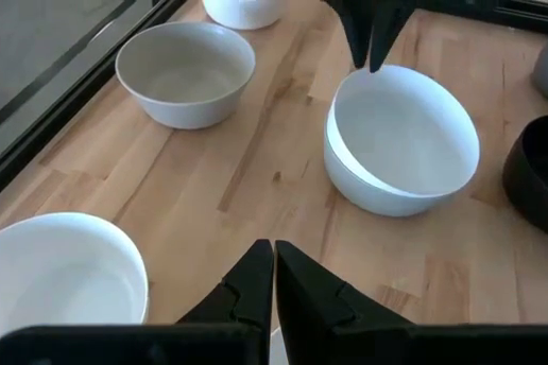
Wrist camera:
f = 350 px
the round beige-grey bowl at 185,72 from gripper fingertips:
419 millimetres
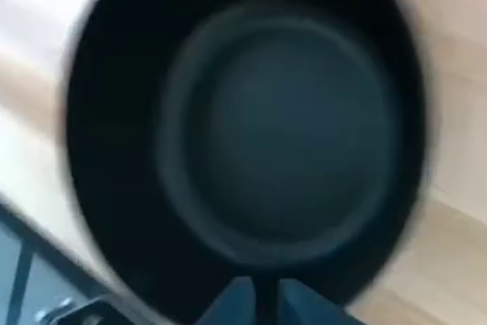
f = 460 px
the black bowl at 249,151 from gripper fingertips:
137 millimetres
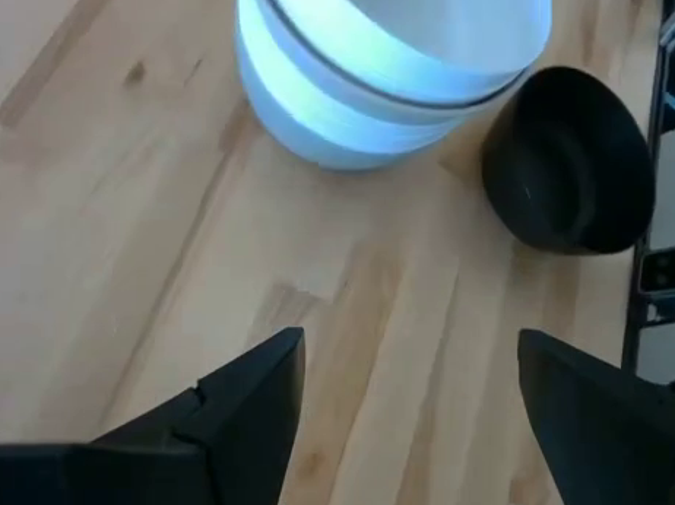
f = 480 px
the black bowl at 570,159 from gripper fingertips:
413 millimetres
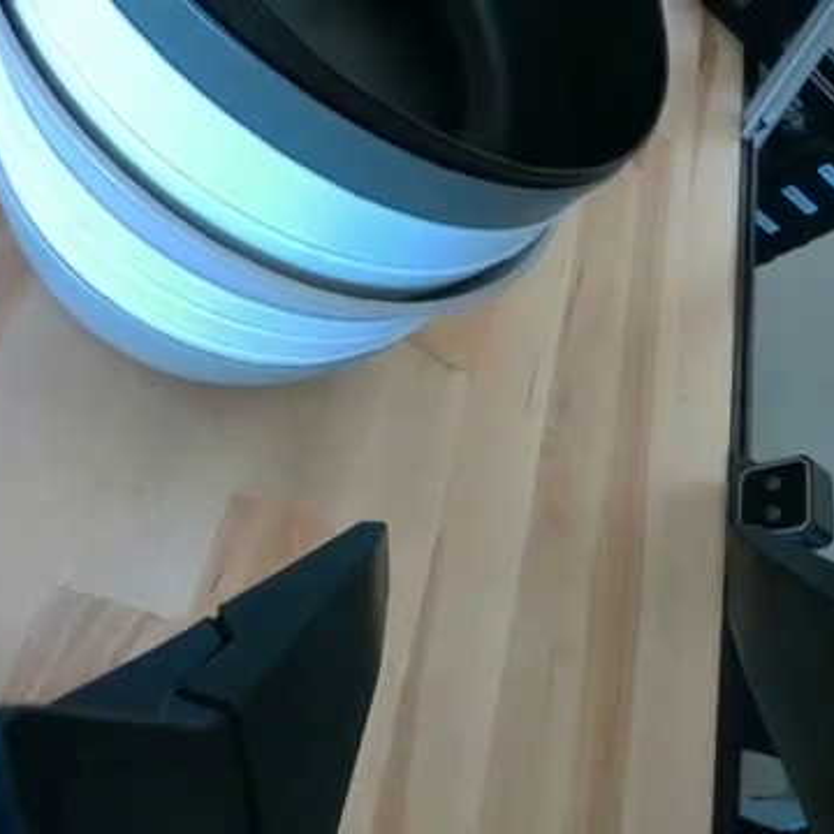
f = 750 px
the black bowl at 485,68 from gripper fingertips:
245 millimetres
